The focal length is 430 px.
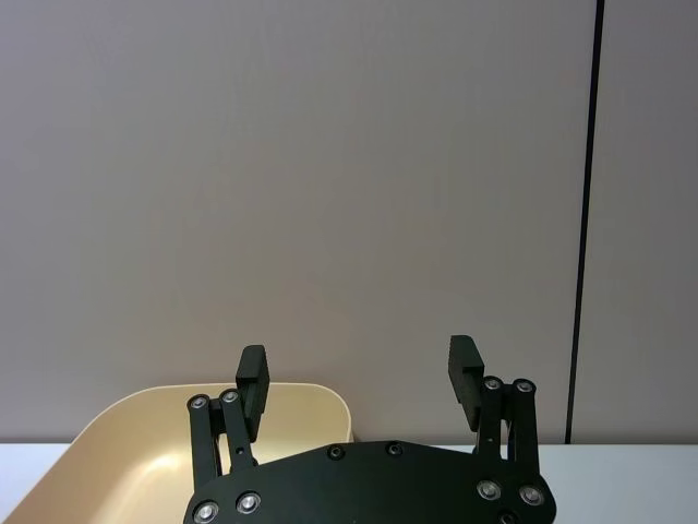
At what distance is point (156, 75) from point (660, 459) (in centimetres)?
50.3

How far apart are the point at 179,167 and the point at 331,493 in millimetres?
282

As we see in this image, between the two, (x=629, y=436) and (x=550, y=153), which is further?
(x=629, y=436)

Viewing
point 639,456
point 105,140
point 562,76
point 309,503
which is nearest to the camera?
point 309,503

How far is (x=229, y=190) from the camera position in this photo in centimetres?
32.5

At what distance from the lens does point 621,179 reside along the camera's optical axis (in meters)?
0.285

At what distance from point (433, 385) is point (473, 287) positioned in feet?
0.344

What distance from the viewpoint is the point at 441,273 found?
0.333 m

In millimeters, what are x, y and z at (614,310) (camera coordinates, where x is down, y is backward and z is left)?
(37, -327, -202)

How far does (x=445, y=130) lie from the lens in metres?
0.285

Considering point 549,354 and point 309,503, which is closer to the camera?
point 309,503

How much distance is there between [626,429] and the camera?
0.375 m

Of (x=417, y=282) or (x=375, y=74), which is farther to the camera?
(x=417, y=282)

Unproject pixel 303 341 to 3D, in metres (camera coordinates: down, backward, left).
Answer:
(0.070, -0.380, 0.042)

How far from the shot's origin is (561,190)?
0.294 metres

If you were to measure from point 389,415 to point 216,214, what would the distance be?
0.242 metres

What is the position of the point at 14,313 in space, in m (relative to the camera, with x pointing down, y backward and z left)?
(0.050, -0.409, 0.324)

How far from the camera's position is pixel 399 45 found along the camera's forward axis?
0.271 metres

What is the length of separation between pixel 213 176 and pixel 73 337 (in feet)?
0.773

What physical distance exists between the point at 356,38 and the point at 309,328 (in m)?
0.227

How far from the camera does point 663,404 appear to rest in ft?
1.177

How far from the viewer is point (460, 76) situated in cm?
27.2

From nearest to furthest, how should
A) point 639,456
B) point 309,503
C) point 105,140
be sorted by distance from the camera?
point 309,503 < point 105,140 < point 639,456
